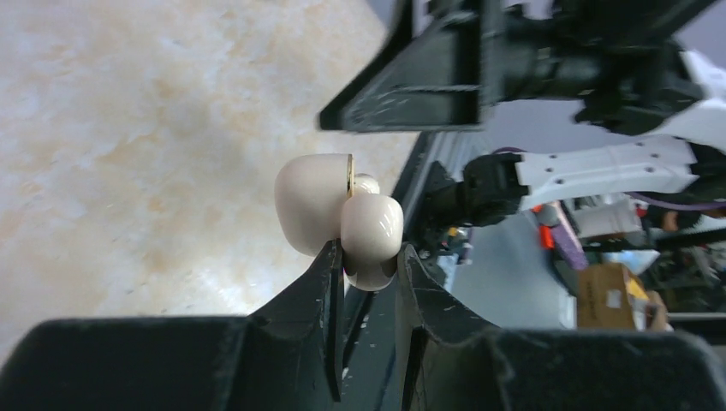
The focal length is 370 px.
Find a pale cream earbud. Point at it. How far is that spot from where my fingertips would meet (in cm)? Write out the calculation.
Where the fingertips would meet: pixel (368, 253), depth ≈ 14.9 cm
Pale cream earbud: pixel (371, 217), depth ≈ 12.1 cm
Ahead = object depth - fingertip depth = 12.1 - 14.9 = -2.8 cm
Right of the fingertips ≈ 0.1 cm
Down from the fingertips ≈ -1.5 cm
Total distance = √(ahead² + right² + down²) = √((-2.8)² + 0.1² + (-1.5)²) = 3.2 cm
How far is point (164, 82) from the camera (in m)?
0.343
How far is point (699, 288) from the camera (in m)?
4.889
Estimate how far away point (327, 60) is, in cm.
52.0
